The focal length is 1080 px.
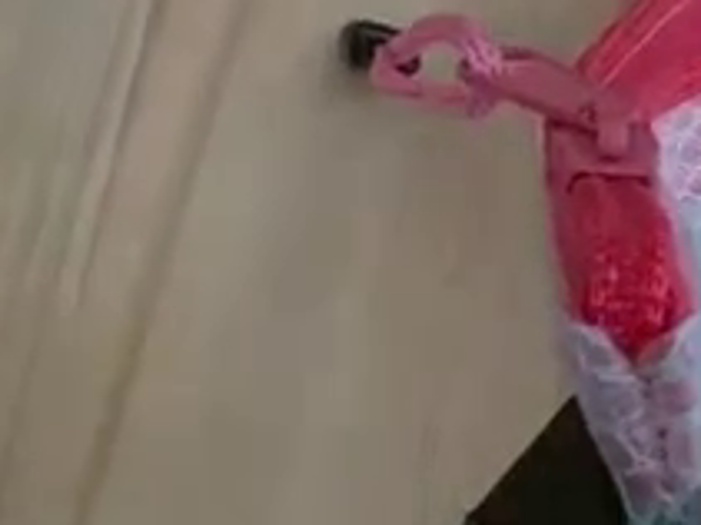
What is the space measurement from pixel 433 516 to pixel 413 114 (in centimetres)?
6.9

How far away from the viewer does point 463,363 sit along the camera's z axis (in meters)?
0.185

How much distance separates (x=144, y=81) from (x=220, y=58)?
0.013 m

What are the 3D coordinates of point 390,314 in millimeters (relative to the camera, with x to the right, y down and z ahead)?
(7, 9, 183)

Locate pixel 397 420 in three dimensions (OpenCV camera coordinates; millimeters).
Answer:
(8, 26, 182)

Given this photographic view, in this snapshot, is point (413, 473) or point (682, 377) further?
point (413, 473)

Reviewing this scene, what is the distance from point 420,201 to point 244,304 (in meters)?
0.035

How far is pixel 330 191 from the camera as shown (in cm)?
18.2

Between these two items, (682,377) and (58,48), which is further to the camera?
(58,48)

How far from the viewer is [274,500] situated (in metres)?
0.176

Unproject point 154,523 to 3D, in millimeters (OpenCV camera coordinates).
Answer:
(-29, 40, 172)

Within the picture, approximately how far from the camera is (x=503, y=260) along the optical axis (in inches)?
7.42

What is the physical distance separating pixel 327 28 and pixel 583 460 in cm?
11.8

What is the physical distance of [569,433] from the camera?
8.8 cm

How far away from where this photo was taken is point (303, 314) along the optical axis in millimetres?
180

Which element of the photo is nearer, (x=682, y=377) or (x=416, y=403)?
(x=682, y=377)

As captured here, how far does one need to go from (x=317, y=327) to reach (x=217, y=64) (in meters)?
0.046

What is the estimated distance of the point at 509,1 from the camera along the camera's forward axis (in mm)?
193

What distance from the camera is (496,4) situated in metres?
0.192

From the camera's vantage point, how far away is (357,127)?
18.4 cm

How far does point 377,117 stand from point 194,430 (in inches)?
2.34
